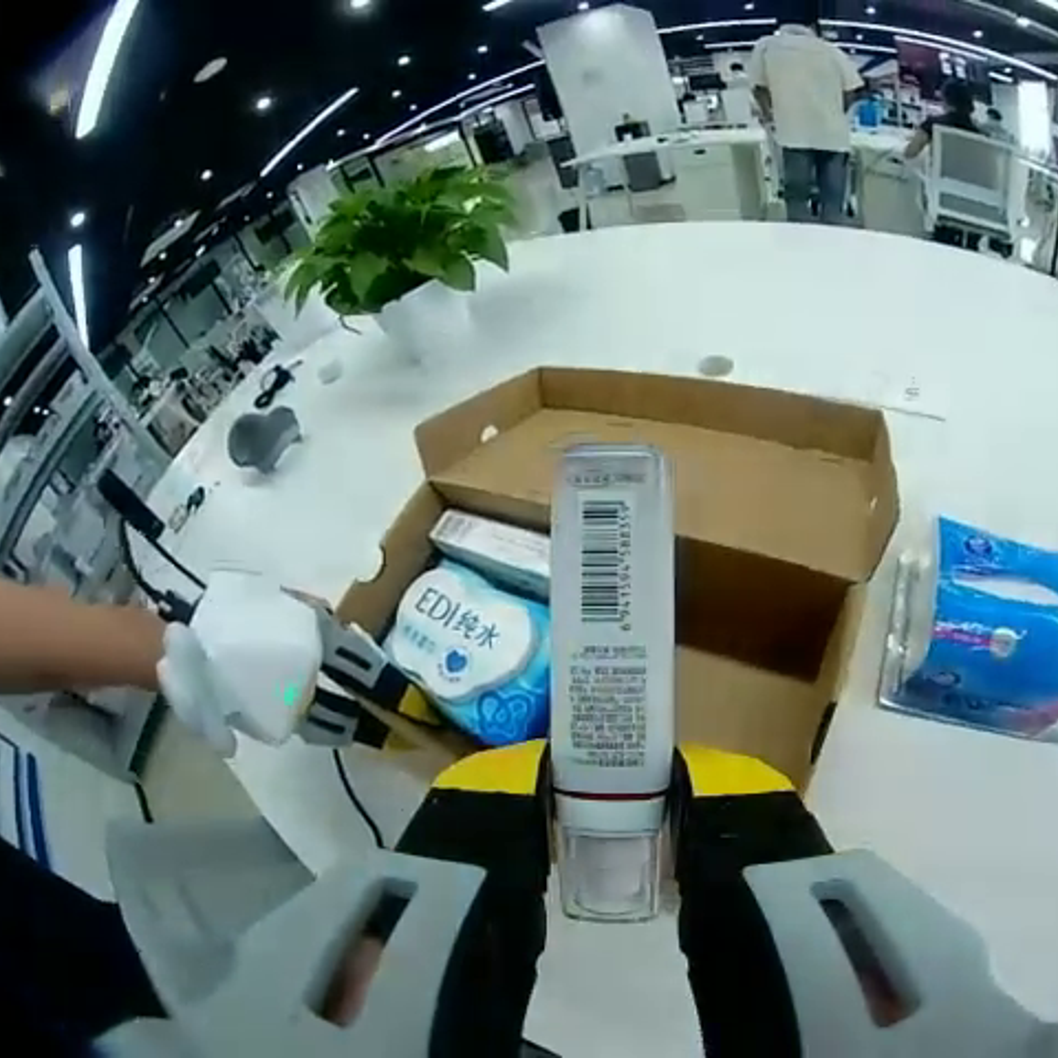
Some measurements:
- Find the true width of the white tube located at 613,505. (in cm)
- about 2.6 cm
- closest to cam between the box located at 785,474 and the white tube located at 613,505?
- the white tube
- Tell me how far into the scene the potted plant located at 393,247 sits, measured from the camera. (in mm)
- about 502 mm
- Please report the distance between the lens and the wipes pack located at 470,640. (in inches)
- about 10.4 in
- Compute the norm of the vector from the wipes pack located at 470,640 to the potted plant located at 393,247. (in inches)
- about 21.9 in
